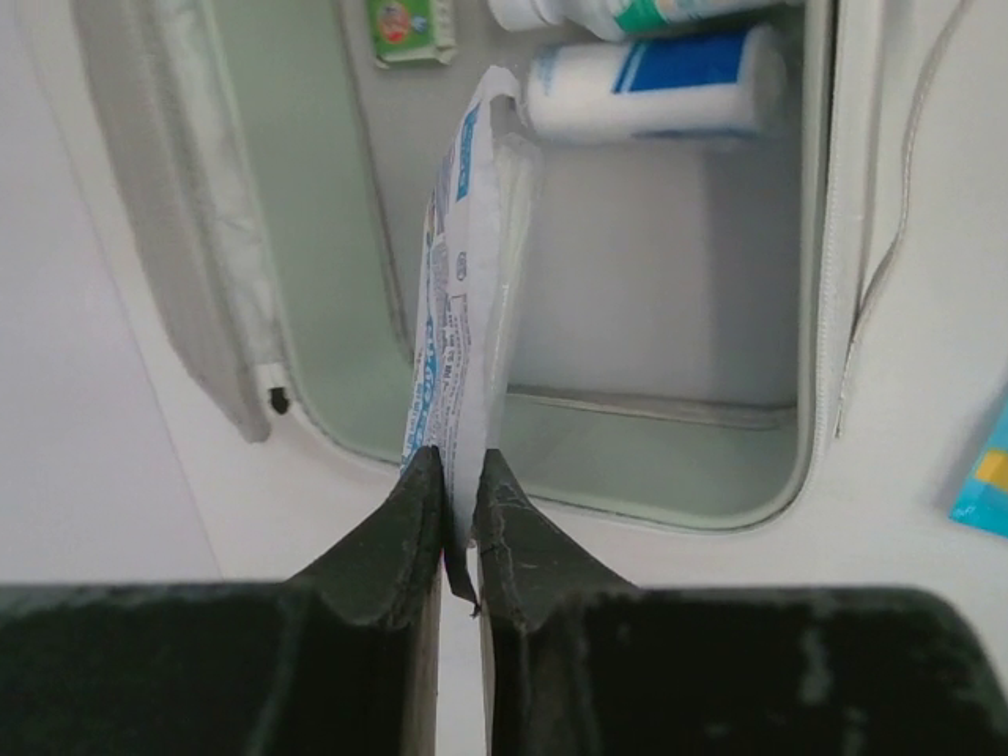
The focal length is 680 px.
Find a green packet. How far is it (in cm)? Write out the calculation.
Pixel: (429, 38)
Edge pixels: (372, 34), (452, 29)
Apparent span = √((452 - 372)² + (34 - 29)²) = 80 px
Physical span ≈ 3.4 cm
Distance = focal length · physical span / apparent span = 680 · 3.4 / 80 = 28.9 cm
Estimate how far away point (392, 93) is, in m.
0.31
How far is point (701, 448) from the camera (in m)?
0.26
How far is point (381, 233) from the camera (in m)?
0.34
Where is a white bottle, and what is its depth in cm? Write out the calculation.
Pixel: (684, 85)
Edge pixels: (649, 40), (659, 137)
Apparent span = √((659 - 649)² + (137 - 40)²) = 98 px
Physical span ≈ 3.0 cm
Distance = focal length · physical span / apparent span = 680 · 3.0 / 98 = 20.8 cm
